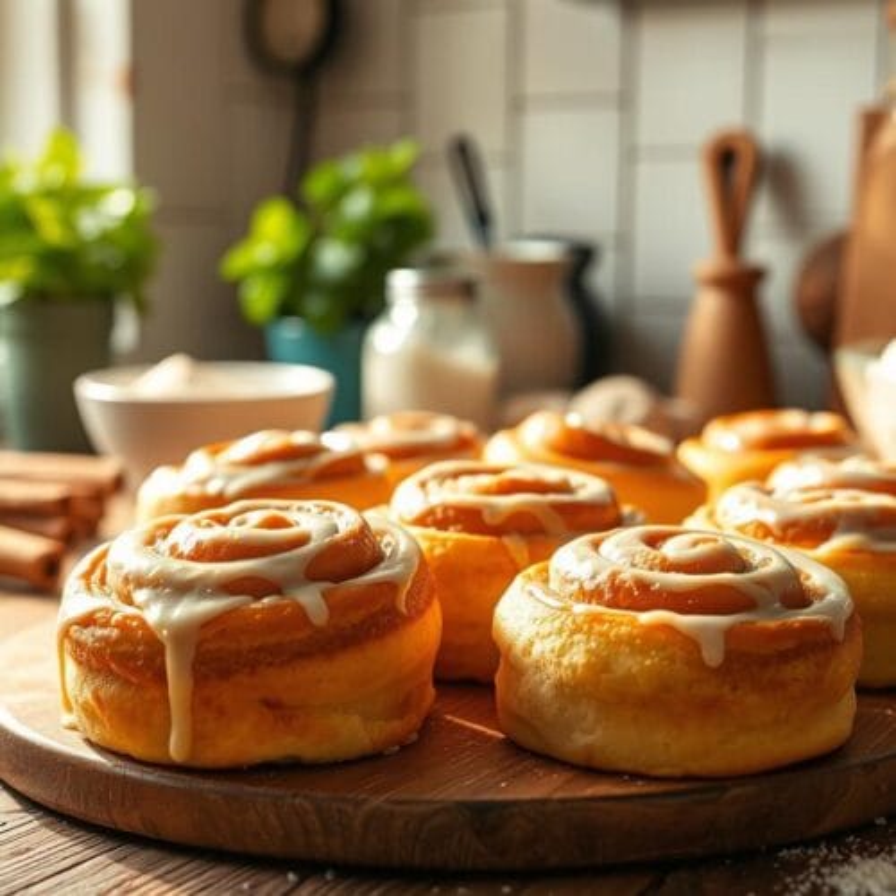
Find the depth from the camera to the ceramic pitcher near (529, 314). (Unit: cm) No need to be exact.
155 cm.
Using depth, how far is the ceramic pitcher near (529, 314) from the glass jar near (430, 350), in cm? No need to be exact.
16 cm.
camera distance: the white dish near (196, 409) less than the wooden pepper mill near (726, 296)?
Yes.
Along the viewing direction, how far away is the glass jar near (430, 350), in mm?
1416 mm.
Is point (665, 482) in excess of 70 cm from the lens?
Yes.
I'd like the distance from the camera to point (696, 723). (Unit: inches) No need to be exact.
36 in.
